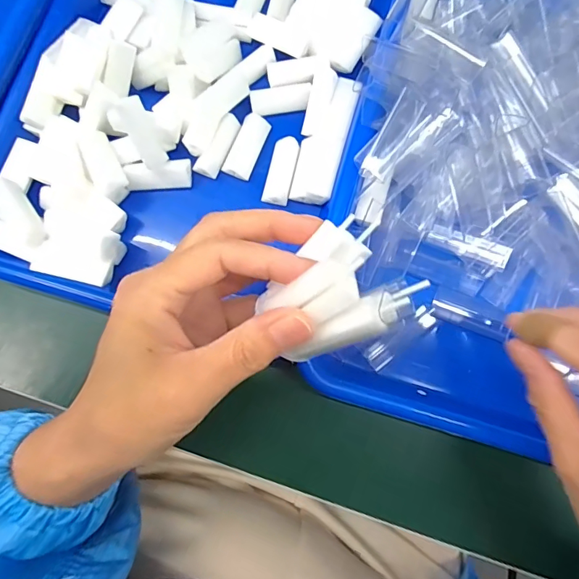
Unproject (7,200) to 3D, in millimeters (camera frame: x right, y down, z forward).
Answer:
(-190, -62, 297)

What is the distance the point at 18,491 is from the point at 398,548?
32.6 centimetres

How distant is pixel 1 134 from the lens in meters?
0.298

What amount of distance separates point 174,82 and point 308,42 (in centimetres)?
10.2

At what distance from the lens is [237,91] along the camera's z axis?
0.298 metres

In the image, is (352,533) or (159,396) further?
(352,533)

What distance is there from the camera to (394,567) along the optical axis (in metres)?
0.397

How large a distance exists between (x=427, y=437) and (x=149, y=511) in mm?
208

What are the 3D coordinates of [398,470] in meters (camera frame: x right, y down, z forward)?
(0.074, 0.121, 0.304)

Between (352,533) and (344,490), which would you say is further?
(352,533)

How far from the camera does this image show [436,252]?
0.285 metres

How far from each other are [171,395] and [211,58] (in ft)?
0.782

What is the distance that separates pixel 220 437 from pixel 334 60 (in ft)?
0.899

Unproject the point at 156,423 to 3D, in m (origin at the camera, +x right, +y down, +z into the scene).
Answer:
(-0.055, 0.054, 0.187)

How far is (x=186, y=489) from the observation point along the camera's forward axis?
366mm

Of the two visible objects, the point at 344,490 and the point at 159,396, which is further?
the point at 344,490

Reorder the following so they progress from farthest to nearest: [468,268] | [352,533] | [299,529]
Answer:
1. [352,533]
2. [299,529]
3. [468,268]

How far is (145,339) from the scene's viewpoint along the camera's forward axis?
0.187 meters

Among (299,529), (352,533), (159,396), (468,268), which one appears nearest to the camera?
(159,396)

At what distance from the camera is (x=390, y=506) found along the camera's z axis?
299 millimetres

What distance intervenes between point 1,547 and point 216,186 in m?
0.227

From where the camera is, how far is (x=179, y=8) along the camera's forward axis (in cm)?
30.1

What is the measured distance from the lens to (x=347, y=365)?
0.288 m
